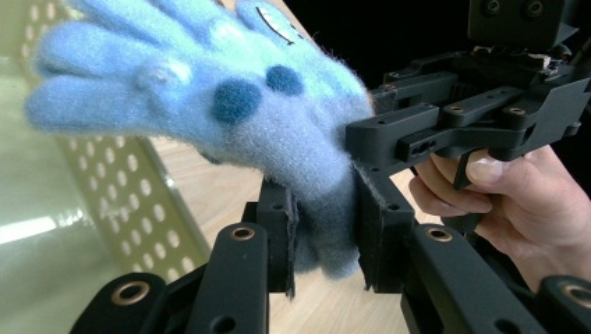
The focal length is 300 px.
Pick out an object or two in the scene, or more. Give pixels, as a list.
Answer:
- glove (209,89)

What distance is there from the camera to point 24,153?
187mm

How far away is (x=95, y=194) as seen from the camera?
0.607 ft

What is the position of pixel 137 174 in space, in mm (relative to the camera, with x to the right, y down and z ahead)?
(-82, 4, 157)

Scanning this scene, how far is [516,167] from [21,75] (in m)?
0.313

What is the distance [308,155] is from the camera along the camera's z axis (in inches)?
3.48

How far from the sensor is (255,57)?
0.094 meters

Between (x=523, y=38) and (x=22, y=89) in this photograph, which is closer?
(x=523, y=38)

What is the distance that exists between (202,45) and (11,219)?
16.6 centimetres

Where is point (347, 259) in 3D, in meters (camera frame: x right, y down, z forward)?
(0.016, 0.029, 0.095)

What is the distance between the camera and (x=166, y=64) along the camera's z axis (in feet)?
0.266

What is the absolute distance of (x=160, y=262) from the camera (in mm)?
159

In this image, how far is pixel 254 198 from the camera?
0.295 metres

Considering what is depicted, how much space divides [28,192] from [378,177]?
0.668 feet

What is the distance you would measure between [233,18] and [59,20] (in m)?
0.140

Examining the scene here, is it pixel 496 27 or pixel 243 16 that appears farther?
pixel 496 27

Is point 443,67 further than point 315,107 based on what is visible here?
Yes

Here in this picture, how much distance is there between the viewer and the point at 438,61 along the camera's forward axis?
0.177m
